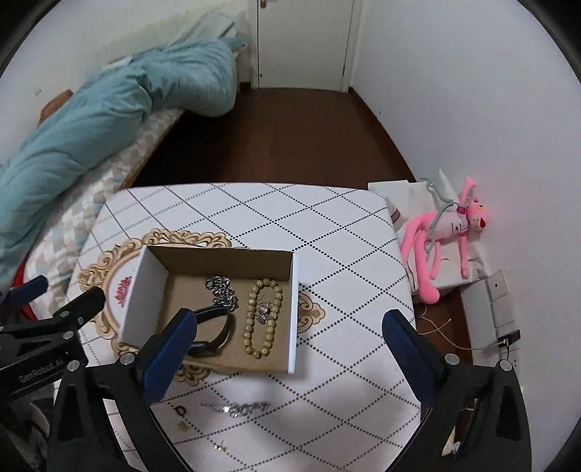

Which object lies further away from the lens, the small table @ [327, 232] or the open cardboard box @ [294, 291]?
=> The small table is further.
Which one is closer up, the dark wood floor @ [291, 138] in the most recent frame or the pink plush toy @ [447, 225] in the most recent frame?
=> The closer one is the pink plush toy.
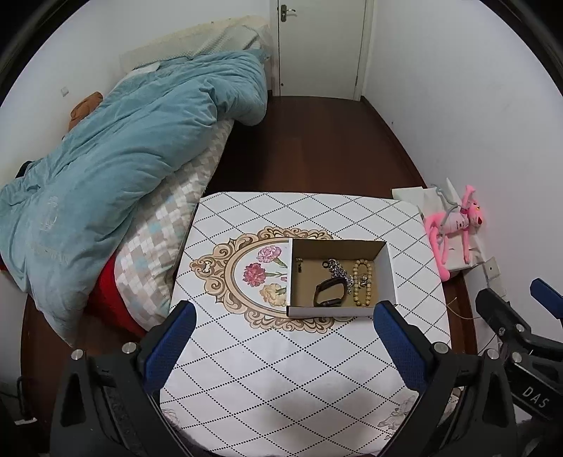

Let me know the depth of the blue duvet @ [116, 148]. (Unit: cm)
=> It's roughly 35.5 centimetres from the lens.
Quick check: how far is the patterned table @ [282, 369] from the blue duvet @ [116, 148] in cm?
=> About 57.6 centimetres, straight-line.
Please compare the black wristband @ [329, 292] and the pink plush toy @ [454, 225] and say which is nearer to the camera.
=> The black wristband is closer.
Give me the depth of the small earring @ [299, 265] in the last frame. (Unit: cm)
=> The small earring @ [299, 265] in the last frame sits about 41.0 centimetres away.
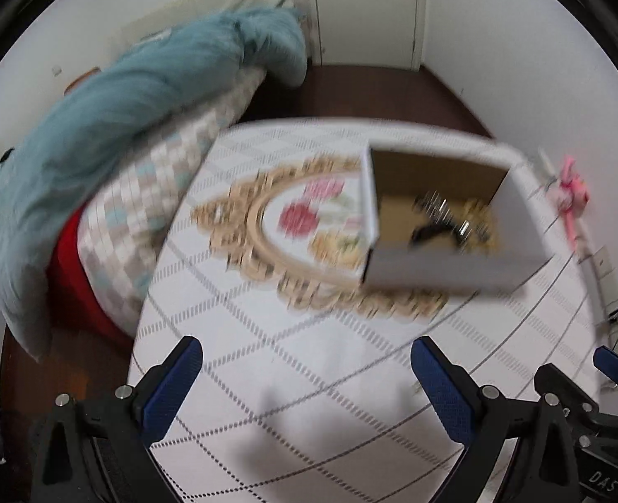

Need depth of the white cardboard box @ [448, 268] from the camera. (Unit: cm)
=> Roughly 18.3 centimetres.
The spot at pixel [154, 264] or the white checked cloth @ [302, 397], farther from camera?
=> The spot at pixel [154, 264] is deeper.
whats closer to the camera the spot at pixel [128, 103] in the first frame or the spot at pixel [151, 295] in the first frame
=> The spot at pixel [151, 295] in the first frame is nearer the lens.
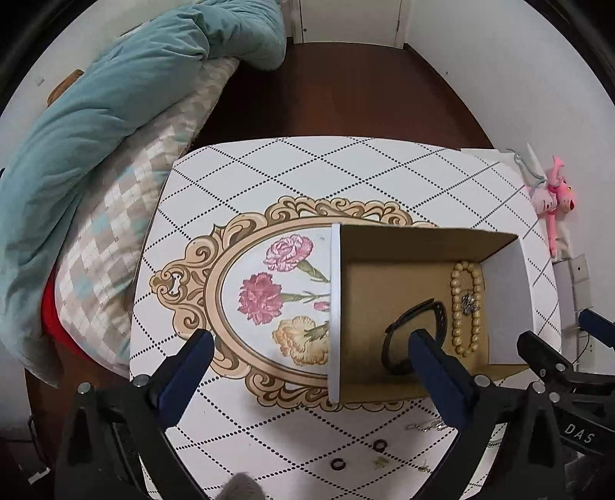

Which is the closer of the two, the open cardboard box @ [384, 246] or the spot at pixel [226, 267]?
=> The open cardboard box @ [384, 246], I think.
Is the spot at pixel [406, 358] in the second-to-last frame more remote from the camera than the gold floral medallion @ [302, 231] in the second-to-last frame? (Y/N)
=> N
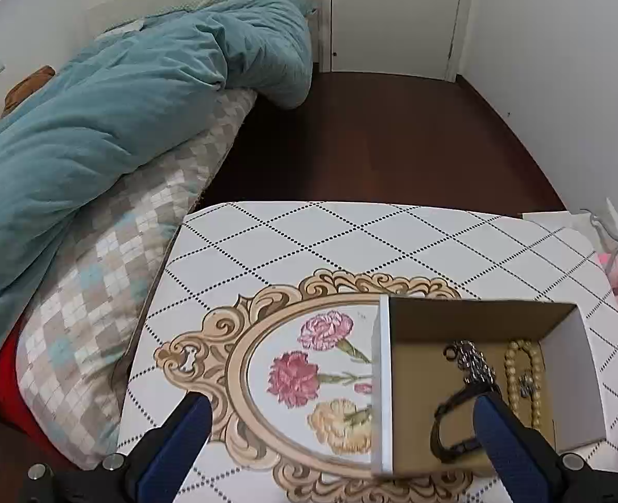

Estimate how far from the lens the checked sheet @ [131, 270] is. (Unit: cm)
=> The checked sheet @ [131, 270] sits about 33.1 centimetres away.
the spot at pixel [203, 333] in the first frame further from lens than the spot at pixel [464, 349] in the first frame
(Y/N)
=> N
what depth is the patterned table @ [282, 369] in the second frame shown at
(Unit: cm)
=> The camera is 31.6 centimetres from the patterned table @ [282, 369] in the second frame shown.
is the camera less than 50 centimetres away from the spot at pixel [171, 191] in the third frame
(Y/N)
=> Y
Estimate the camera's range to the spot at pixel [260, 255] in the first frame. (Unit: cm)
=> It's 23.7 centimetres away.
